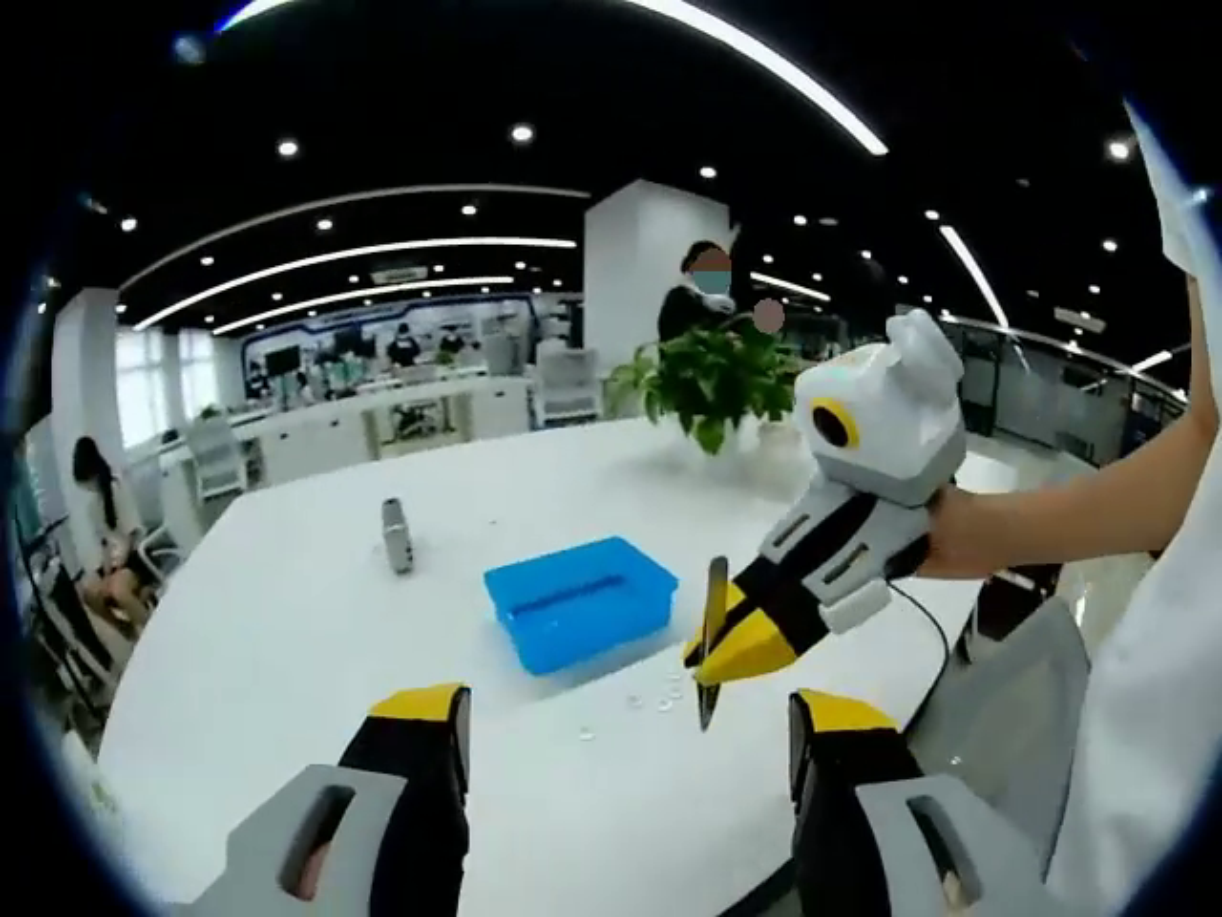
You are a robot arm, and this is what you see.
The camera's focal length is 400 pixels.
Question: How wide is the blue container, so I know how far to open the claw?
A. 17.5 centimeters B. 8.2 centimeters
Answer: A

